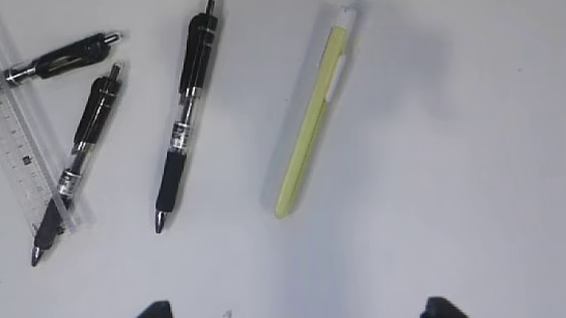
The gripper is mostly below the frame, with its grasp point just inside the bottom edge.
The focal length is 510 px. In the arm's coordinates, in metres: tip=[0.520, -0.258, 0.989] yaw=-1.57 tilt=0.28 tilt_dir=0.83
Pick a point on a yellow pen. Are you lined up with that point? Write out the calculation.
Yellow pen: pixel (312, 114)
Spot straight below the gripper: (354, 174)
Offset right in the picture ≈ -0.025 m
Offset up in the picture ≈ 0.036 m
Picture right, in the arm's axes = (cos(yaw), sin(yaw)) = (cos(-1.57), sin(-1.57)) = (0.001, -1.000)
Picture up, in the arm's axes = (-sin(yaw), cos(yaw)) = (1.000, 0.001)
Move = offset right × picture right + offset up × picture up = -0.025 × (0.001, -1.000) + 0.036 × (1.000, 0.001) = (0.036, 0.025) m
Target = tip + move = (0.520, -0.258) + (0.036, 0.025) = (0.556, -0.233) m
Distance to move = √(0.036² + 0.025²) = 0.044 m
Lined up (within 0.02 m)? 0.044 ≥ 0.02, so no
